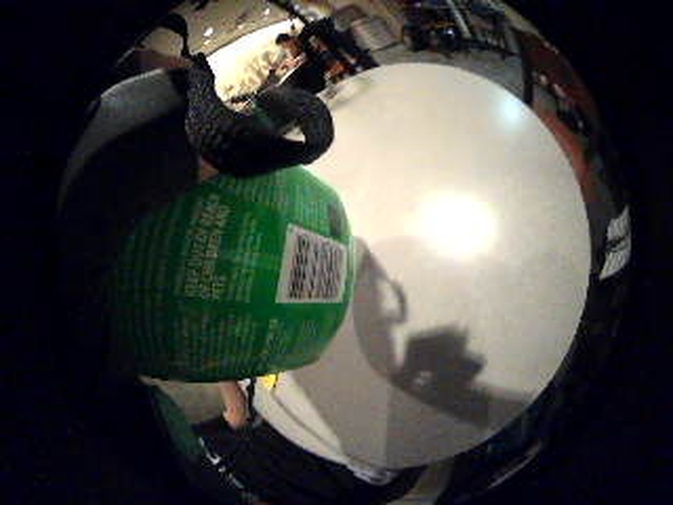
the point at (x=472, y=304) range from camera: 8.2 cm.
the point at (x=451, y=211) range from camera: 10.5 cm.
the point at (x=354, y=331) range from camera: 12.9 cm.
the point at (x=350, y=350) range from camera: 12.6 cm.
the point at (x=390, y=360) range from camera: 10.4 cm.
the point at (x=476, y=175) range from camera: 9.5 cm.
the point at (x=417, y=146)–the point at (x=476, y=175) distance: 6.5 cm.
